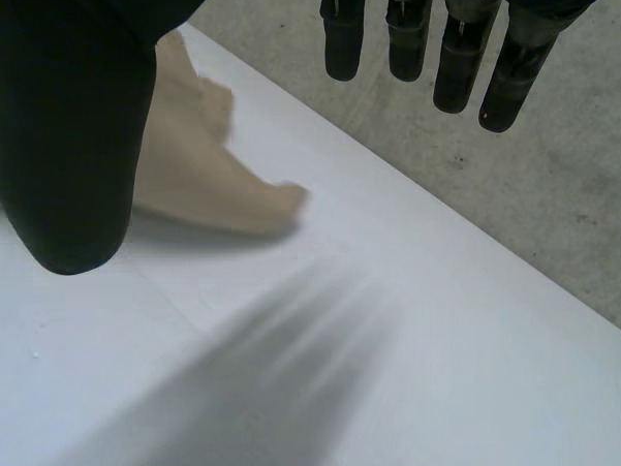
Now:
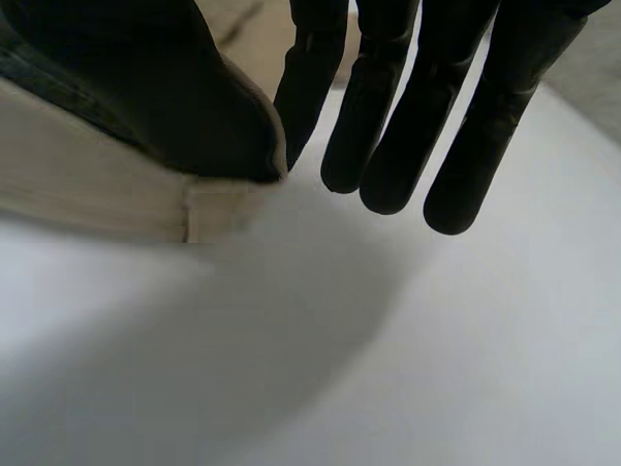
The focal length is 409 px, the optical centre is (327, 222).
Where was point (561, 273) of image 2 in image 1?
[418, 347]
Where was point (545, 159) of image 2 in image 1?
[408, 245]
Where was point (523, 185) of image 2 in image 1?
[387, 274]
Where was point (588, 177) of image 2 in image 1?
[446, 253]
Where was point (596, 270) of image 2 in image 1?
[448, 338]
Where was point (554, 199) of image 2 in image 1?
[414, 282]
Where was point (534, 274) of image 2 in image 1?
[395, 353]
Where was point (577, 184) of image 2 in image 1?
[435, 262]
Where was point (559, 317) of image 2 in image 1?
[415, 387]
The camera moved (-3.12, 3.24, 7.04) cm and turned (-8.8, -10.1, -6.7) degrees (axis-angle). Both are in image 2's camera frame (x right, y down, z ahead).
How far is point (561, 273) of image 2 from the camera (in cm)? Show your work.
Match in image 1: (418, 347)
Lens distortion: small
With the camera's turn undone = (418, 347) rotated by (8.8, 10.1, 6.7) degrees = (480, 300)
Parallax in x = 480 - 561 = -81 px
Pixels from centre = 480 - 327 = 153 px
Depth = (focal length * move right - pixels from centre * move ahead) / parallax = (409 * (-3.12) - 153 * 7.04) / (-81) = (-1276.08 - 1077.12) / (-81) = -2353.2 / (-81) = 29.1 cm
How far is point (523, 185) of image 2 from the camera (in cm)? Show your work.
Match in image 1: (387, 274)
Lens distortion: small
With the camera's turn undone = (387, 274) rotated by (8.8, 10.1, 6.7) degrees = (459, 223)
Parallax in x = 459 - 523 = -64 px
Pixels from centre = 459 - 327 = 132 px
Depth = (focal length * move right - pixels from centre * move ahead) / parallax = (409 * (-3.12) - 132 * 7.04) / (-64) = (-1276.08 - 929.28) / (-64) = -2205.36 / (-64) = 34.5 cm
